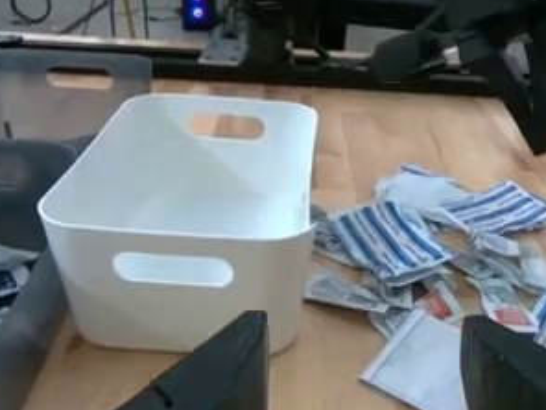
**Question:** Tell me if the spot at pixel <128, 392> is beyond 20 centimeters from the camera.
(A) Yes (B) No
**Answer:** A

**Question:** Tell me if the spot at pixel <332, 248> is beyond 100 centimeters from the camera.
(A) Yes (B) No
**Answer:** B

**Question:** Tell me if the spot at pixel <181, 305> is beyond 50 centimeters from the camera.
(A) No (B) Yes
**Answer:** A

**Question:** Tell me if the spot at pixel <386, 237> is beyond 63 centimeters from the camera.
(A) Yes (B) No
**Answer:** B

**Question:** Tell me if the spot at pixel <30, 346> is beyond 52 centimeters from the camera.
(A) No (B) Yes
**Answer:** A

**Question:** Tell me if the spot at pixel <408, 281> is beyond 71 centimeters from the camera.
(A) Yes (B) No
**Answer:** B

